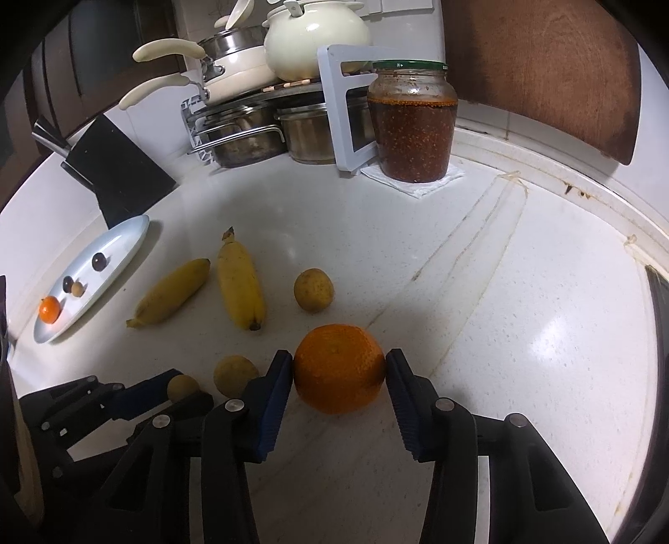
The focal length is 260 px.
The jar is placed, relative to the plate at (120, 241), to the right in this shot.
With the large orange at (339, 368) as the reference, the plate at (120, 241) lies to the left in the picture.
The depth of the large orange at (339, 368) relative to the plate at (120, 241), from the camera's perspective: closer.
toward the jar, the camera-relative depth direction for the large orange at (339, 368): farther
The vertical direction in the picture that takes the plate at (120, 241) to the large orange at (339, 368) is down.
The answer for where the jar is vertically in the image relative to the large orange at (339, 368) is up.
